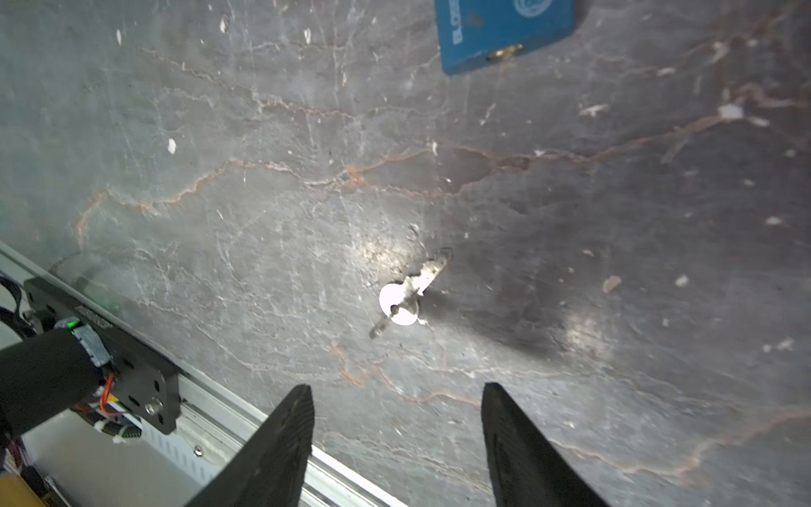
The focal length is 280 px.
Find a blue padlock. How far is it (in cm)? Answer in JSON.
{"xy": [505, 31], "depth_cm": 8.1}
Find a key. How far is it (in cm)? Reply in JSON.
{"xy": [412, 290], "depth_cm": 12.8}
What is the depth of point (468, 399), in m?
0.13
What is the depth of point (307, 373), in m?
0.17
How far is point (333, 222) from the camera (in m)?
0.14
